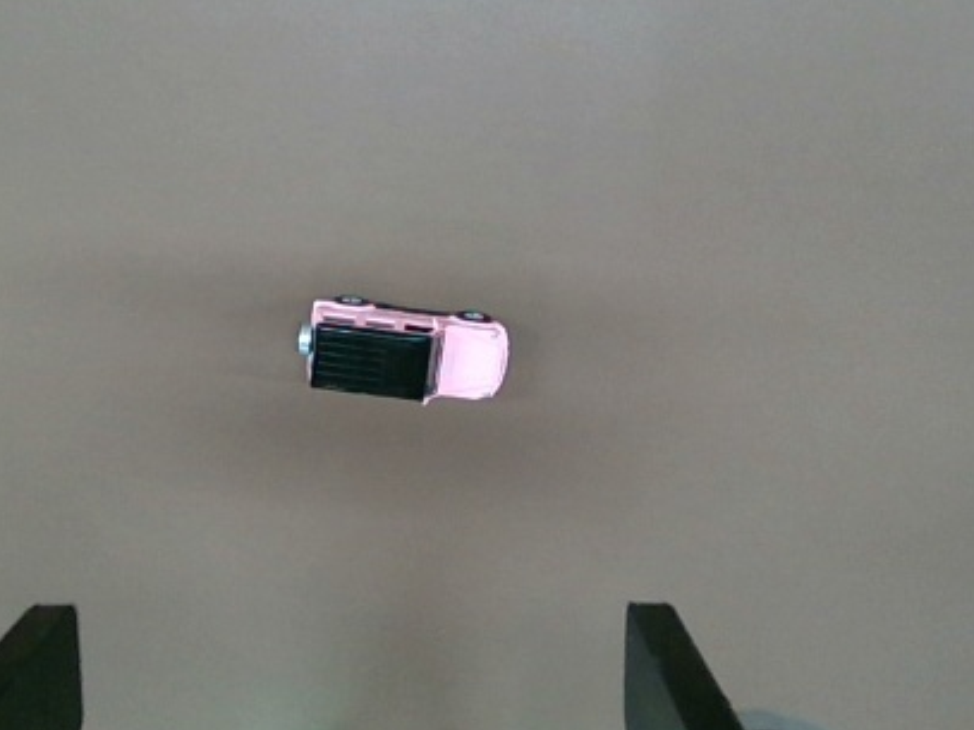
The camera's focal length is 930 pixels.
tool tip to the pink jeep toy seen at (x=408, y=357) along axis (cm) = 39.5
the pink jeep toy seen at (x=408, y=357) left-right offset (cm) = 0.6 right
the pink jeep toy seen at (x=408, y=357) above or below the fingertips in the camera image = above
